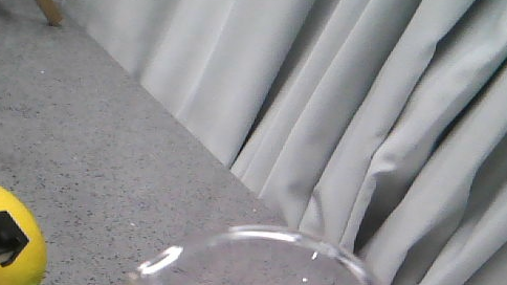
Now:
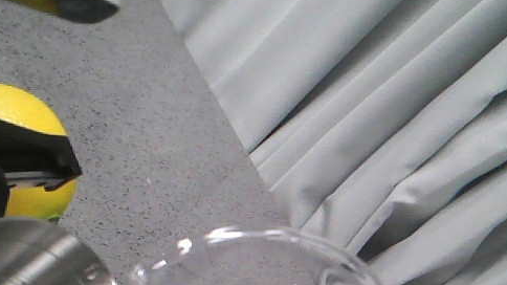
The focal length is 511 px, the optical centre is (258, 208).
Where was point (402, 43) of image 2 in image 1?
[338, 19]
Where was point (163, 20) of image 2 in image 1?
[114, 68]
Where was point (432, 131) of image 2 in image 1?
[390, 94]
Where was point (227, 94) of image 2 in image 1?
[193, 119]
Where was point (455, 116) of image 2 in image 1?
[407, 73]
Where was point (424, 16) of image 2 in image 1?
out of view
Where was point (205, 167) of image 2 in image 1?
[187, 194]
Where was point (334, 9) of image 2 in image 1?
[266, 8]
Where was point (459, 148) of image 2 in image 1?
[420, 102]
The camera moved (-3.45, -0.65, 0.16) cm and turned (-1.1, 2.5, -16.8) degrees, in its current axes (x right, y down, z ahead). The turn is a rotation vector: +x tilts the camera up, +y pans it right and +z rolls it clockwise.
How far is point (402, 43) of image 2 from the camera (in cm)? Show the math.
In image 1: (338, 19)
Lens distortion: small
Without the rotation = (338, 19) rotated by (1.1, -2.5, 16.8) degrees = (368, 38)
Parallax in x = 368 - 402 = -34 px
Pixels from centre = 368 - 258 = 110 px
Depth = (focal length * move right - pixels from centre * move ahead) / parallax = (511 * (-3.45) - 110 * 0.16) / (-34) = (-1762.95 - 17.6) / (-34) = -1780.55 / (-34) = 52.4 cm
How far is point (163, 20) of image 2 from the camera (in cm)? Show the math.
In image 1: (114, 68)
Lens distortion: small
Without the rotation = (114, 68) rotated by (1.1, -2.5, 16.8) degrees = (138, 16)
Parallax in x = 138 - 163 = -25 px
Pixels from centre = 138 - 258 = -120 px
Depth = (focal length * move right - pixels from centre * move ahead) / parallax = (511 * (-3.45) - (-120) * 0.16) / (-25) = (-1762.95 - (-19.2)) / (-25) = -1743.75 / (-25) = 69.8 cm
